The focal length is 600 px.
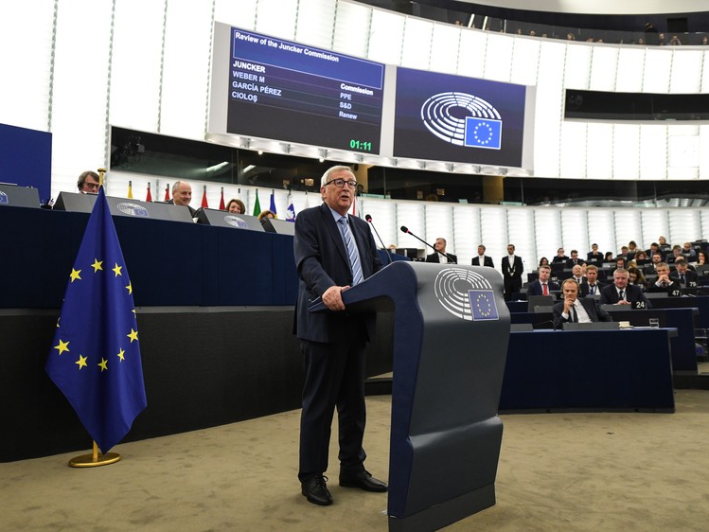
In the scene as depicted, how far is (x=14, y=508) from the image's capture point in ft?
7.79

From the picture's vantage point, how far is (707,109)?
17678 mm

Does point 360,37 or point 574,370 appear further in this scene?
point 360,37

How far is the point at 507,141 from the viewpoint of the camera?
45.6 ft

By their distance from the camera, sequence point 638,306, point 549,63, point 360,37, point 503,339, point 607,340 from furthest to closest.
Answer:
point 549,63
point 360,37
point 638,306
point 607,340
point 503,339

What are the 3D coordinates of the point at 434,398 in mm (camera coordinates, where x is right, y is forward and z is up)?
(263, 1966, -432)

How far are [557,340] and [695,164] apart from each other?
606 inches

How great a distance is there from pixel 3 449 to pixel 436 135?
11.3 metres

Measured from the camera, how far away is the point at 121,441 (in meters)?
3.58

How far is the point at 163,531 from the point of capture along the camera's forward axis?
6.90ft

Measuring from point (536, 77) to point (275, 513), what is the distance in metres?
16.2

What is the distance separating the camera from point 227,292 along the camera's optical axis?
14.3 feet

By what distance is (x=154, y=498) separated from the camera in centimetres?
250

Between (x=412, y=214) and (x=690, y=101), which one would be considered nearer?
(x=412, y=214)

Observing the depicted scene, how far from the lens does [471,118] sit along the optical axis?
44.1 ft

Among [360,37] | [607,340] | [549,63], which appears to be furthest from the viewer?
[549,63]

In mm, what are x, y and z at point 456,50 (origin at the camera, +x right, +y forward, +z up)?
(2555, 15029, 5384)

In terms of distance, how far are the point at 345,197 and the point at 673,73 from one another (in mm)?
18235

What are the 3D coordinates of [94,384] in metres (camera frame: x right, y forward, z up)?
(-1.37, 3.15, -0.63)

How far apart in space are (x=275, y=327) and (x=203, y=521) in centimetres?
256

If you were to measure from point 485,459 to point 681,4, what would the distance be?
21.0 meters

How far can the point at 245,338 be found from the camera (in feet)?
14.5

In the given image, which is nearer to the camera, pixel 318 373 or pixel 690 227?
pixel 318 373
